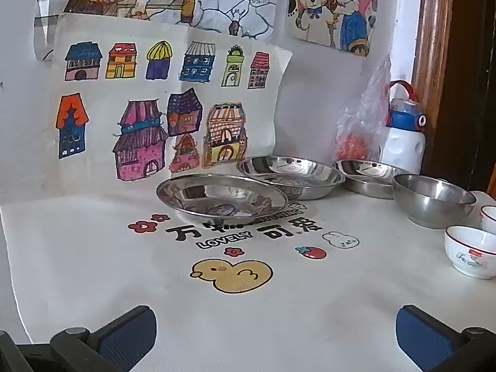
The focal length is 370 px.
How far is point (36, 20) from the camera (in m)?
0.326
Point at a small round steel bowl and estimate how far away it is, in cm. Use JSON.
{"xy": [433, 203], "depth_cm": 46.2}
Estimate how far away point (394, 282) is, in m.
0.343
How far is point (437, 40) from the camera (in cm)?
69.8
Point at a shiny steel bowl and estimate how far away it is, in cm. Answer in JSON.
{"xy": [220, 198], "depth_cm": 48.3}
